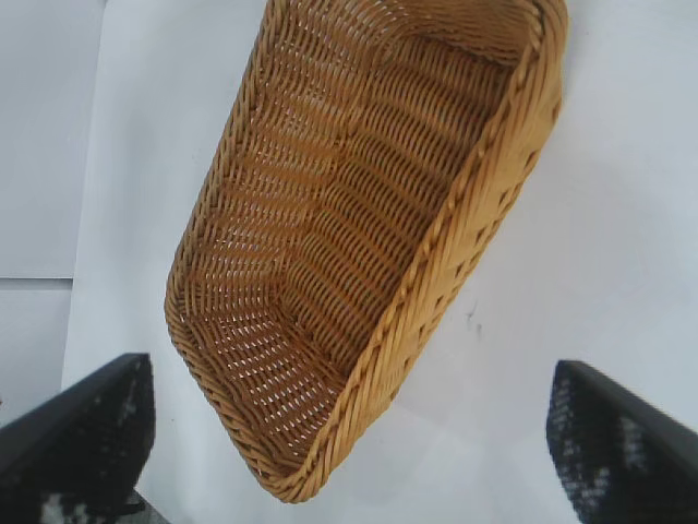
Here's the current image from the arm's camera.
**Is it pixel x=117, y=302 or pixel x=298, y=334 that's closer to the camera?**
pixel x=298, y=334

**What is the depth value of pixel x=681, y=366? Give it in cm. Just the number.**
24.3

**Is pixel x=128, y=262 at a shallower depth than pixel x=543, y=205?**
no

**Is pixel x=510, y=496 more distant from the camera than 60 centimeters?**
no

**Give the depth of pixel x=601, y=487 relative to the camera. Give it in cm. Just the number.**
10.1

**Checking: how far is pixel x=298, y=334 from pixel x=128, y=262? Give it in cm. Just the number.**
27.4

